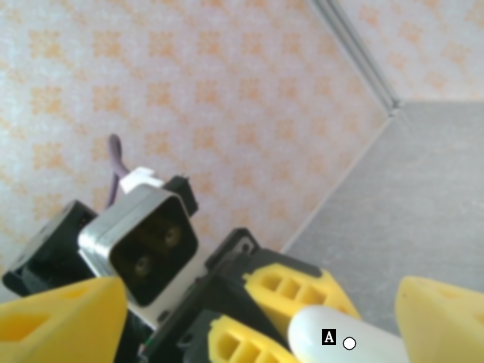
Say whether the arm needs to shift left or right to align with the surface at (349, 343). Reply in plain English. Right, as far as I can tell.
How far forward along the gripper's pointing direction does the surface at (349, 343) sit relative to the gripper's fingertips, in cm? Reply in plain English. I'd say 0.9 cm.
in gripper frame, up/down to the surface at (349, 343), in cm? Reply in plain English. Estimate: 3.6 cm down.
